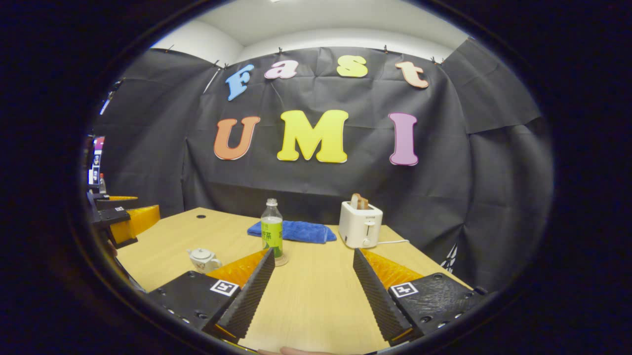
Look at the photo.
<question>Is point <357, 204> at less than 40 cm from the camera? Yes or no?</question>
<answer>No.</answer>
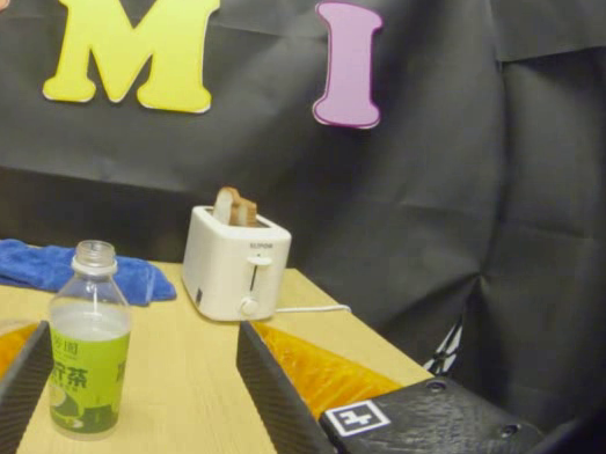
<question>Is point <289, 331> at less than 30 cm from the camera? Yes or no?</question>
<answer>No.</answer>
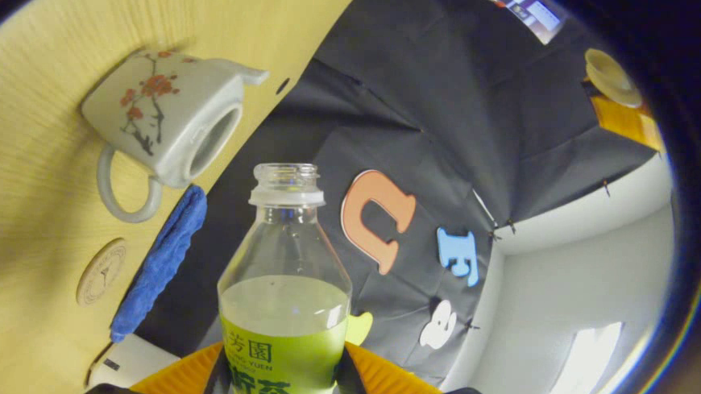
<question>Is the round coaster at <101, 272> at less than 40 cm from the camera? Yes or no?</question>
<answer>Yes.</answer>
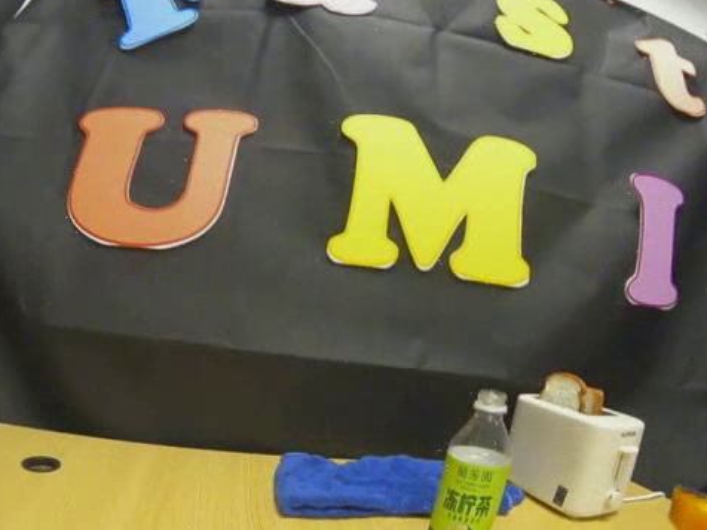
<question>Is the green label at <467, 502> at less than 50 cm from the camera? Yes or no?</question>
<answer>Yes.</answer>
